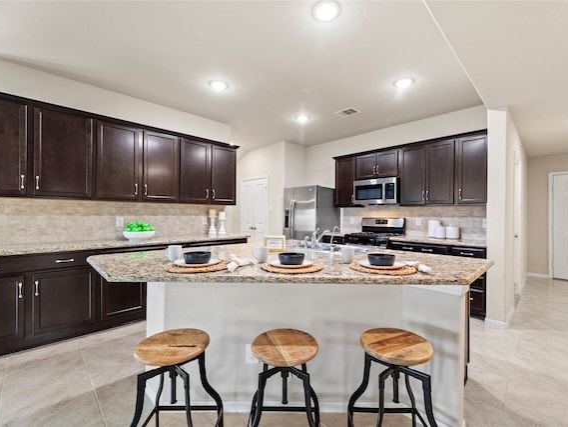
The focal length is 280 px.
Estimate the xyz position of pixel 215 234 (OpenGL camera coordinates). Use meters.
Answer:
(-1.06, -0.32, -4.39)

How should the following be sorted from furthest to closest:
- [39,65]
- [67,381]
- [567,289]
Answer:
[567,289], [39,65], [67,381]

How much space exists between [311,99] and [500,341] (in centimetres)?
339

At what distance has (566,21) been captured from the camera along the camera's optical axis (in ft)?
5.43

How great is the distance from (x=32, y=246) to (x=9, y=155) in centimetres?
87

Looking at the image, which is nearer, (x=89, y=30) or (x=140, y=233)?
(x=89, y=30)

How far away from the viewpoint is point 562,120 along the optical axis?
11.3ft

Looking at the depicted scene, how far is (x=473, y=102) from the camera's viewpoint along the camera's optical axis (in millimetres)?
3603

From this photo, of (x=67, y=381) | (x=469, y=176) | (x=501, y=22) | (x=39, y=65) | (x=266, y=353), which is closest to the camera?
(x=266, y=353)

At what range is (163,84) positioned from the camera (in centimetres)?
328

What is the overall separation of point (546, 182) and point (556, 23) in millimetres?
5123

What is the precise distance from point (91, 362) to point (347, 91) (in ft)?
12.2

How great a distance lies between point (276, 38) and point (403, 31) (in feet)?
3.39

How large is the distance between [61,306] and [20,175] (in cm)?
131

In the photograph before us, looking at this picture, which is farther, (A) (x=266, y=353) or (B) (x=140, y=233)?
(B) (x=140, y=233)

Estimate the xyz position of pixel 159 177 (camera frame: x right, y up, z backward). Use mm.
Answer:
(-1626, 469, -3735)

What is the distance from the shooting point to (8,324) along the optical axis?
2.52 metres

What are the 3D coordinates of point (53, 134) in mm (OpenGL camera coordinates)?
(-2359, 808, -2955)

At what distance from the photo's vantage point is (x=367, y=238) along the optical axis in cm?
432

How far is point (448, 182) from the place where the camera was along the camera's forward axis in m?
3.81

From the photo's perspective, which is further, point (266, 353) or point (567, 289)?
point (567, 289)

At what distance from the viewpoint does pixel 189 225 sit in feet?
14.4

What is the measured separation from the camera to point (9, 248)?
2.60 meters
